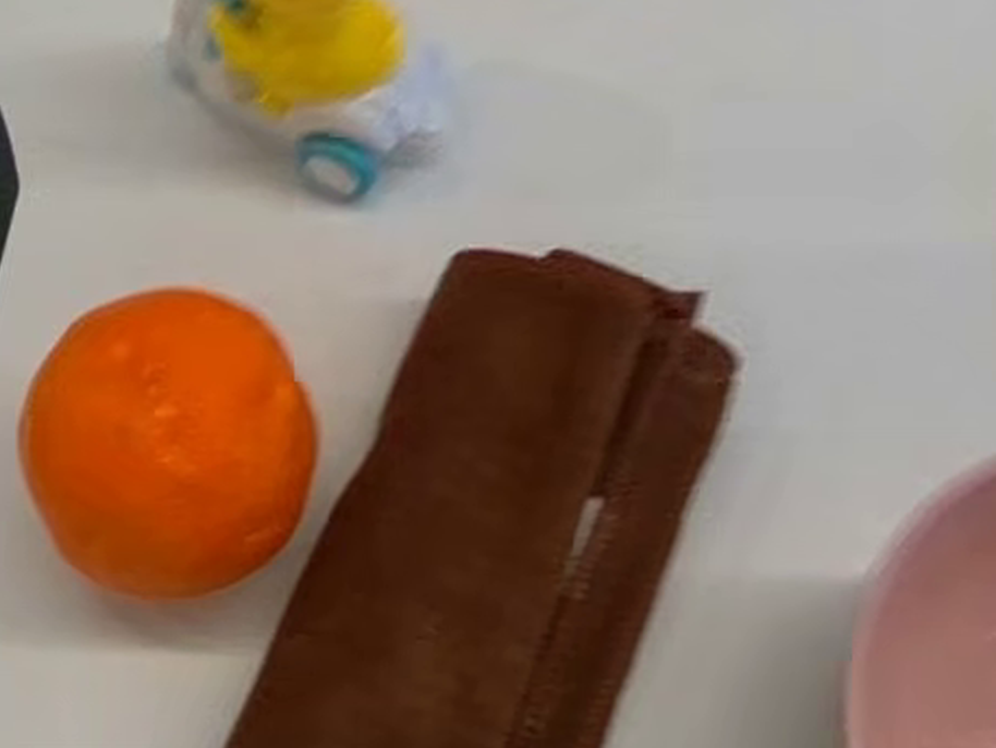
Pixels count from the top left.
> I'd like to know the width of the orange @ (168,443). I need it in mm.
69
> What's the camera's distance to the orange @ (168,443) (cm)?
32.8
